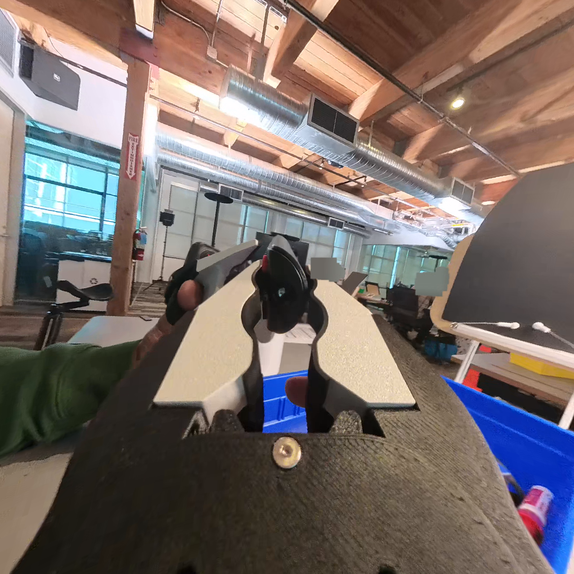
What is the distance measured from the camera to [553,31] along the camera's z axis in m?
2.035

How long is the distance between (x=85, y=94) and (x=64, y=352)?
478.0cm

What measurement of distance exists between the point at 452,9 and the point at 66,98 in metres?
4.397

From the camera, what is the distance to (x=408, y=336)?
4.378 meters

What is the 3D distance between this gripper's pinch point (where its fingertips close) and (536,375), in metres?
1.981

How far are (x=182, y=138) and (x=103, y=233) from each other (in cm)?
209.3

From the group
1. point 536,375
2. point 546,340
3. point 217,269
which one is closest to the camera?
point 217,269

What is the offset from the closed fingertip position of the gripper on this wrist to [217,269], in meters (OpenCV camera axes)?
(-0.055, 0.001, 0.041)

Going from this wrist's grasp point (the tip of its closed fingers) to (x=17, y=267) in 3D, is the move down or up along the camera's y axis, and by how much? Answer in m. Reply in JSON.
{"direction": "up", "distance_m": 0.256}

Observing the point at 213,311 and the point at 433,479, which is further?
the point at 213,311

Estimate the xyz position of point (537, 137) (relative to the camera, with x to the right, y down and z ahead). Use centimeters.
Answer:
(352.9, -210.5, 339.5)

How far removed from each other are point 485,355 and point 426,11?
288.3cm

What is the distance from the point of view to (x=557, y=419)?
118.2 cm

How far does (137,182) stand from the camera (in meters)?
2.606

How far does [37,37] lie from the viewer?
9.111 feet

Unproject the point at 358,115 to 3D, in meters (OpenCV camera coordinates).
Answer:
(0.936, -2.245, 3.147)

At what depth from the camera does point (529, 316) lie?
0.403 metres

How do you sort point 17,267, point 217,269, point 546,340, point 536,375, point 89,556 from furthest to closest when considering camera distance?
point 17,267, point 536,375, point 546,340, point 217,269, point 89,556

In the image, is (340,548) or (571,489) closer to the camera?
(340,548)

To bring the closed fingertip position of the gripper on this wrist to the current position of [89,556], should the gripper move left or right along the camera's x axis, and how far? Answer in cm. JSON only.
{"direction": "left", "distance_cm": 3.0}

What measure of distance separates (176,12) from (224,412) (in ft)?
12.661

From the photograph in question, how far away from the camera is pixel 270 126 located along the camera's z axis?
106.83 inches

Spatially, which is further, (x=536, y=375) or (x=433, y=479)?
(x=536, y=375)

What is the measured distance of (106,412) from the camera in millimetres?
61

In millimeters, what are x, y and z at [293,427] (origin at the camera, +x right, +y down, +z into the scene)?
(7, 166, 284)

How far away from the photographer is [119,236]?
8.477ft

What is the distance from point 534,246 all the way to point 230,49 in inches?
143.62
